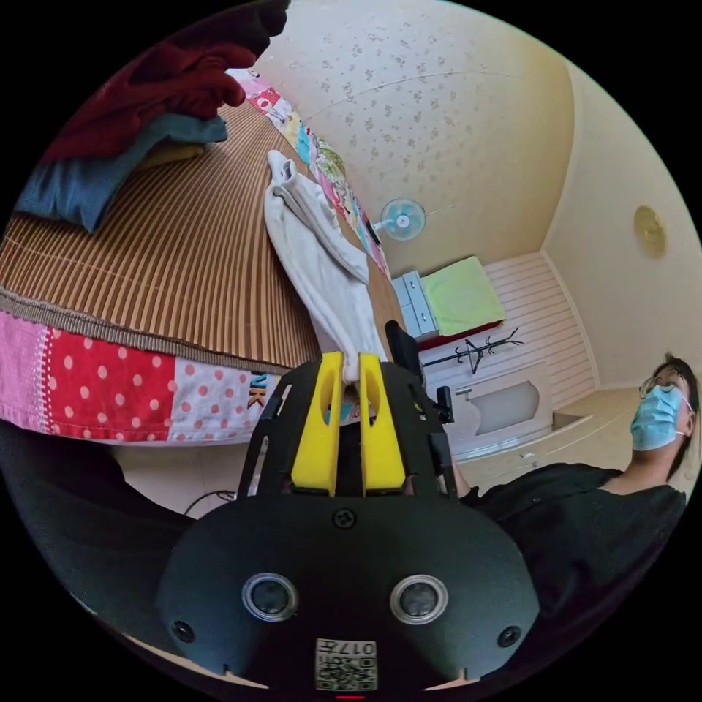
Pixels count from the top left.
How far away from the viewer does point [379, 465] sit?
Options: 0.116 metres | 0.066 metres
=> 0.066 metres
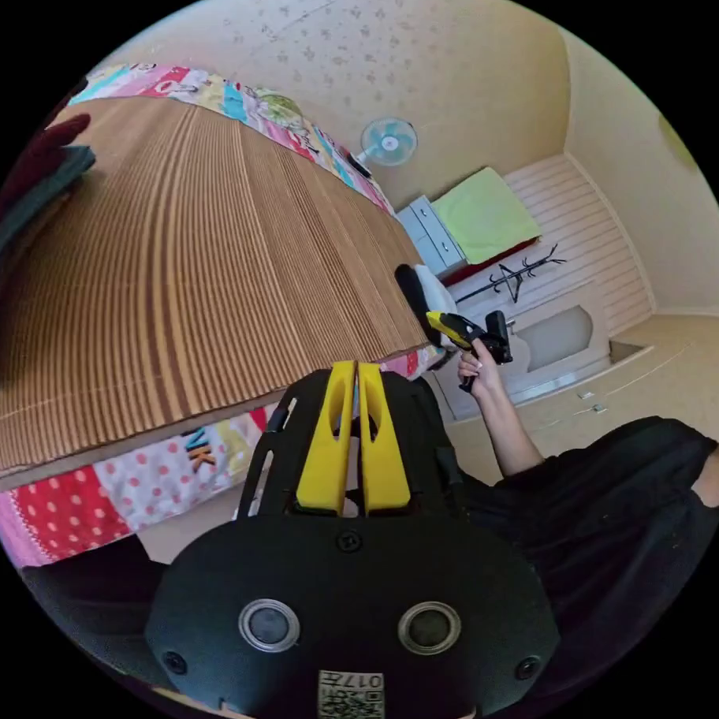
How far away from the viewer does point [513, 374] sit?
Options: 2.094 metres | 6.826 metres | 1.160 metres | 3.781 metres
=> 2.094 metres
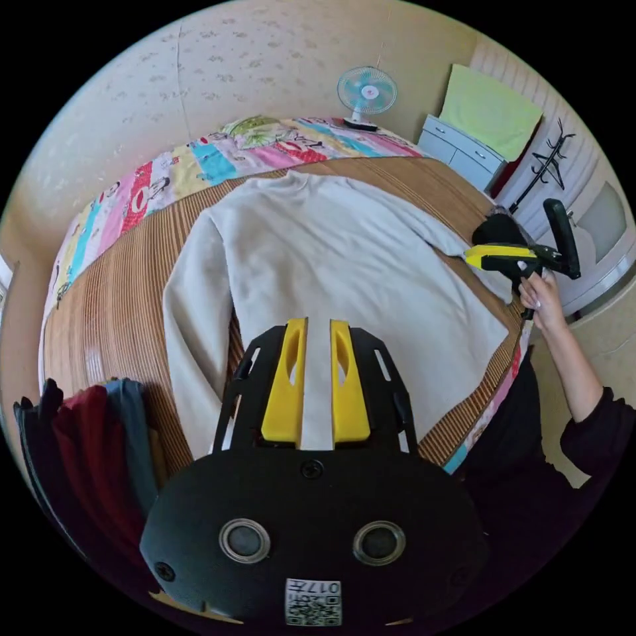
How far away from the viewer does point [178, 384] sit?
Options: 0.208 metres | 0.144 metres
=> 0.208 metres
